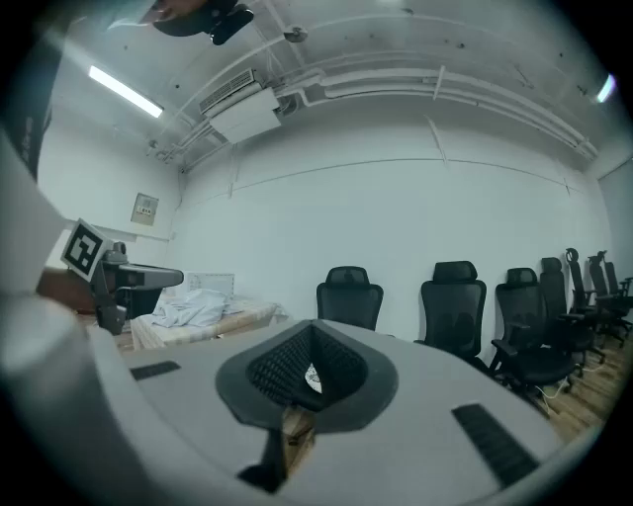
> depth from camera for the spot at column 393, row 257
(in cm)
113.9 cm.
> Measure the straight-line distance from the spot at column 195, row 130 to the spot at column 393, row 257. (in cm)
334.2 cm.
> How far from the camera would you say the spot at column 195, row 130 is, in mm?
1664 mm.
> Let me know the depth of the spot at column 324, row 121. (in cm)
156.8 cm.
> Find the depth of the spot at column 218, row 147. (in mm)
2063 mm.
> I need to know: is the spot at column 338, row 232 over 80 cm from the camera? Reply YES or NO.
YES.
